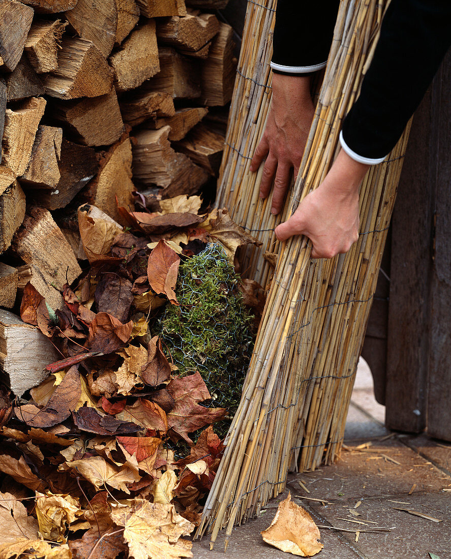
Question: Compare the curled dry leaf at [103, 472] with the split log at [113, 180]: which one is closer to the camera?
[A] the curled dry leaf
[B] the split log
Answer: A

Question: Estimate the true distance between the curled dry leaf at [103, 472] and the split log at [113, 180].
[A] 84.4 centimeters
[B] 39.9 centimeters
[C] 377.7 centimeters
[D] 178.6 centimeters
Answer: B

